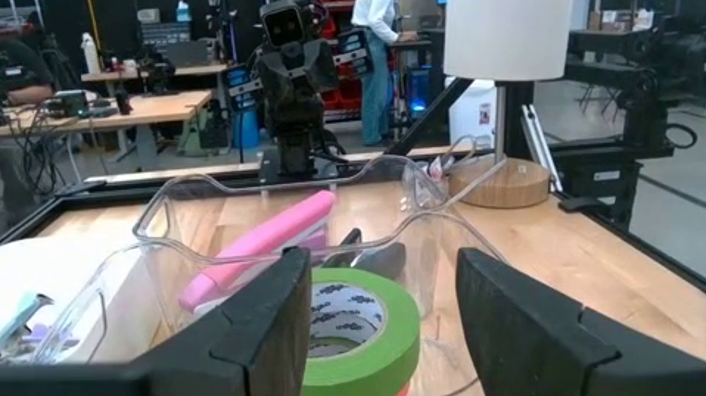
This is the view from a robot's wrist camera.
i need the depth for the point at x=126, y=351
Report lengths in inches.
~13.2 in

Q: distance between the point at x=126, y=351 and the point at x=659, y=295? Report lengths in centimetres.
~45.4 cm

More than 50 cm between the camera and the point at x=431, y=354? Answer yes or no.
no

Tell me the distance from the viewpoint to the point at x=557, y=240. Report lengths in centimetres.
~55.3 cm

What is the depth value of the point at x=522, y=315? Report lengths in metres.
~0.076 m

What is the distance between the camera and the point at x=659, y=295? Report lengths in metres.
~0.440 m

